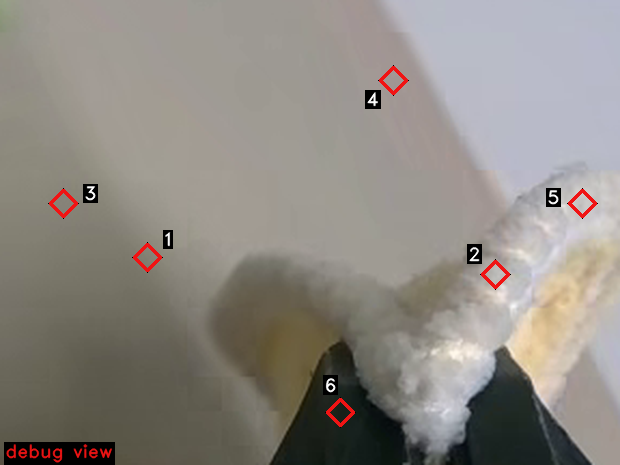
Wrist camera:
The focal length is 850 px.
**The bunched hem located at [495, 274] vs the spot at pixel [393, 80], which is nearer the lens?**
The bunched hem located at [495, 274]

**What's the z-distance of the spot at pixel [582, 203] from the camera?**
10.2 cm

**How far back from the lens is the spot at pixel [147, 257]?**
24.2 cm

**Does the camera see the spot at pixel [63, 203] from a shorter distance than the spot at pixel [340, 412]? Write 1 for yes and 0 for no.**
0

